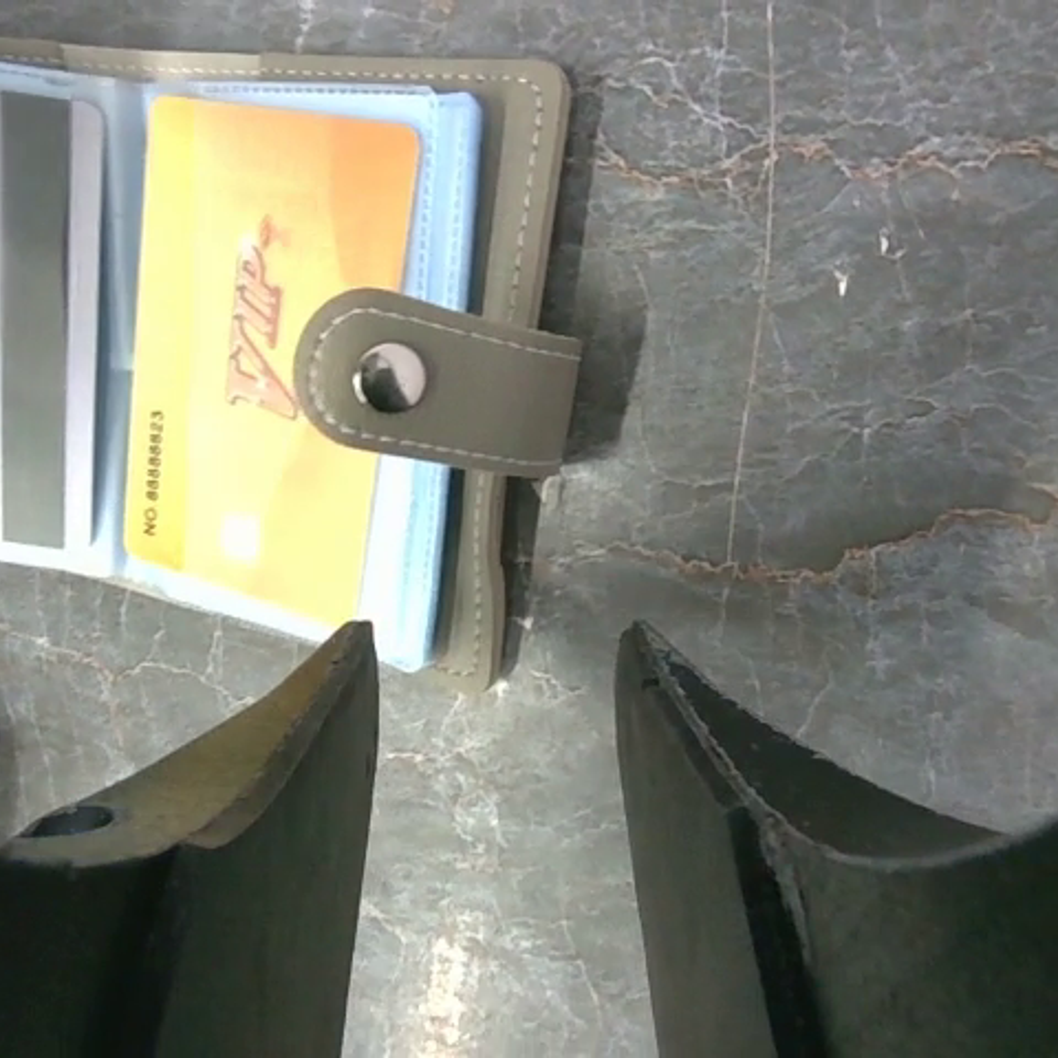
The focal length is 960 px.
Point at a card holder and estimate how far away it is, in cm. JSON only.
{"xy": [481, 424], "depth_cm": 14.4}
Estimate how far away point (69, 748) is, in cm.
21.9
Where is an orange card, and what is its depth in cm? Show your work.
Location: (281, 186)
Endpoints: (229, 587), (287, 110)
Apparent span = √((287 − 229)² + (587 − 110)²) = 481 px
Real span ≈ 8.5 cm
Distance from the camera = focal length × real span / apparent span = 960 × 8.5 / 481 = 17.0 cm
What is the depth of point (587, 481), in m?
0.159
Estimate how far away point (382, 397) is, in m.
0.136
